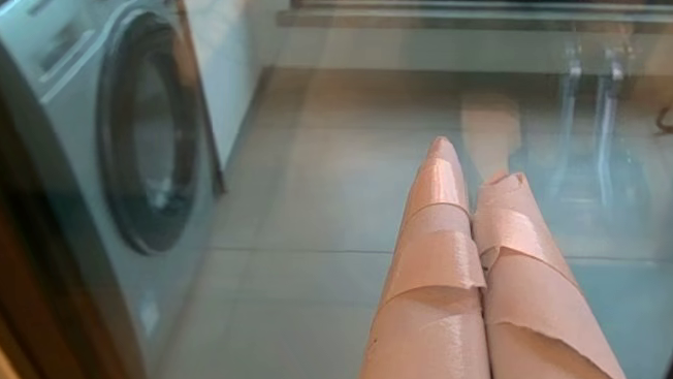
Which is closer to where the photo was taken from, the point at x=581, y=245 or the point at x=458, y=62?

point at x=458, y=62

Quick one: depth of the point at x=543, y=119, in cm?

66.0

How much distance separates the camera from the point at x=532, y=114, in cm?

66.1

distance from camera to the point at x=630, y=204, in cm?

70.7

